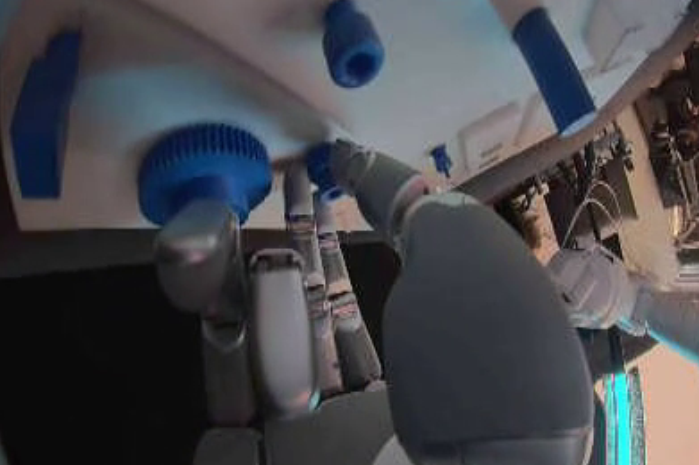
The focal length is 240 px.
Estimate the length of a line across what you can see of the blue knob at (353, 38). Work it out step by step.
Actual size ≈ 2.1 cm
Opposite edges: (353, 2), (353, 88)
Apparent size = 88 - 2 = 86 px
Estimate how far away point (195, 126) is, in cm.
6.9
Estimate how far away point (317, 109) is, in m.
0.095
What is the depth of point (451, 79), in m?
0.108
